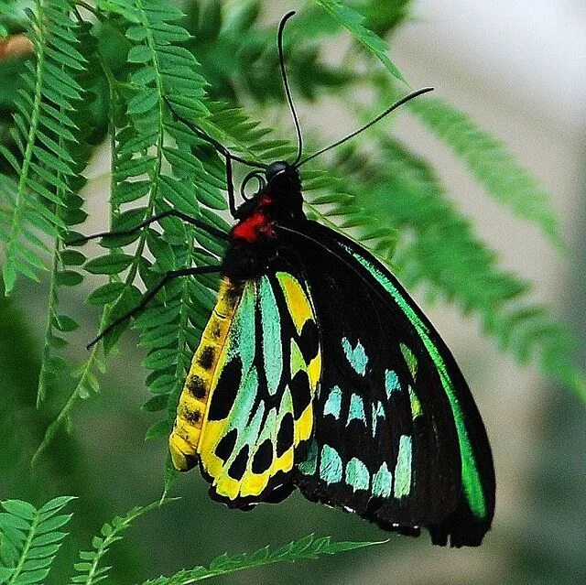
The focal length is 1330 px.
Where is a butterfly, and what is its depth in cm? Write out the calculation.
Pixel: (325, 375)
Edge pixels: (171, 104), (439, 544)
Size in pixels = √((439 − 171)² + (544 − 104)²) = 515 px
Actual size ≈ 9.5 cm
Depth = focal length × actual size / size in pixels = 1330 × 9.5 / 515 = 24.5 cm
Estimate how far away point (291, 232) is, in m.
0.24
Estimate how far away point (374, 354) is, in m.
0.25
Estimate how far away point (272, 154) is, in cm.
21.7
